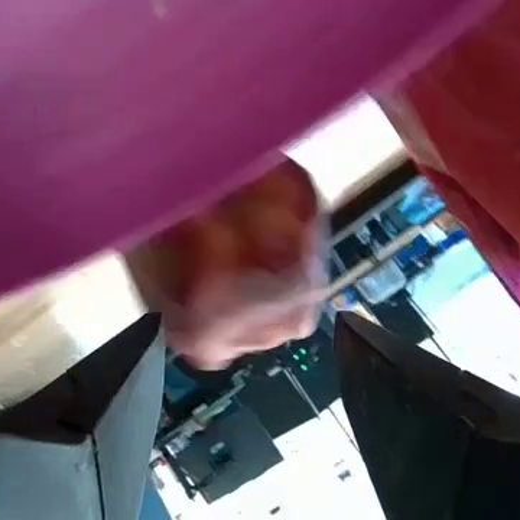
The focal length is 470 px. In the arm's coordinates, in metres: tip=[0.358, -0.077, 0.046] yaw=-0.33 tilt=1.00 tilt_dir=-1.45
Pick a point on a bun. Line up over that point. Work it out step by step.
Bun: pixel (233, 275)
Where the gripper would land: (232, 296)
Offset right in the image ≈ 0.002 m
Offset up in the image ≈ 0.003 m
Image right, in the arm's axes = (cos(yaw), sin(yaw)) = (cos(-0.33), sin(-0.33)) = (0.946, -0.324)
Image up, in the arm's axes = (-sin(yaw), cos(yaw)) = (0.324, 0.946)
Move = offset right × image right + offset up × image up = 0.002 × (0.946, -0.324) + 0.003 × (0.324, 0.946) = (0.003, 0.002) m
New position = tip + move = (0.358, -0.077) + (0.003, 0.002) = (0.361, -0.075) m
Distance to move = √(0.003² + 0.002²) = 0.004 m
Lined up before the move (within 0.02 m)? 0.004 < 0.02, so yes
